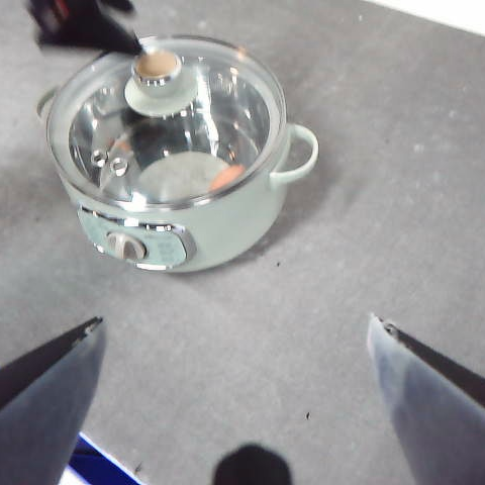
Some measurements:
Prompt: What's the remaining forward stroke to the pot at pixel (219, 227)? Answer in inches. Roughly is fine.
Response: 12

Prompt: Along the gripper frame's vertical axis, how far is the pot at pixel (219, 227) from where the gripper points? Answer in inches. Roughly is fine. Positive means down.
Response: 3

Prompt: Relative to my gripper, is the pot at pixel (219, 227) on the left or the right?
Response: left

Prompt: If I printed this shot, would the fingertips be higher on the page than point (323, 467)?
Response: yes

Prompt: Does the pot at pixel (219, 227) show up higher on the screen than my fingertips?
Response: yes

